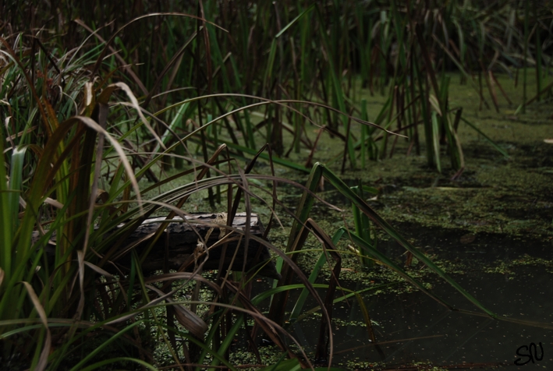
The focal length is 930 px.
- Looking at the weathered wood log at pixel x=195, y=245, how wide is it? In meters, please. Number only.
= 0.15
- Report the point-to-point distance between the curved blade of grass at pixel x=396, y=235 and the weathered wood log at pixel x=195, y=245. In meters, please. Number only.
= 0.55
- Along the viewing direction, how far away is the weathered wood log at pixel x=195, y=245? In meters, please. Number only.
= 2.56
